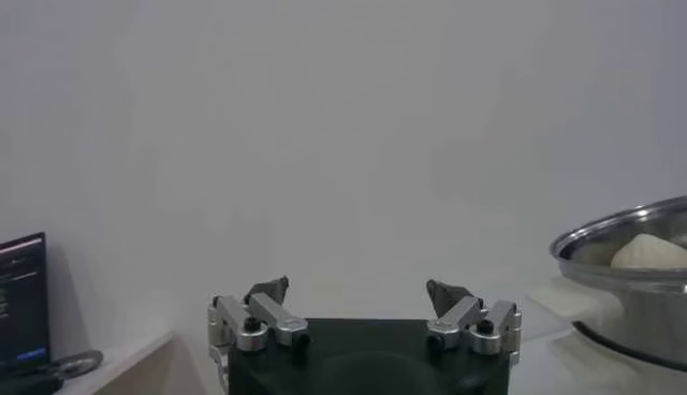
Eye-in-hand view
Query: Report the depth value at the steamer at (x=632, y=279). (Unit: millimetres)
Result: 261
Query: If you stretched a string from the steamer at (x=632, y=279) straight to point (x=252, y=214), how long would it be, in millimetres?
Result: 547
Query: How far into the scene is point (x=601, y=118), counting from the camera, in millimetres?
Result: 631
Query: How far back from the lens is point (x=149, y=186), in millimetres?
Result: 660
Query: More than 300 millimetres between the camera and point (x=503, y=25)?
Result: Yes.
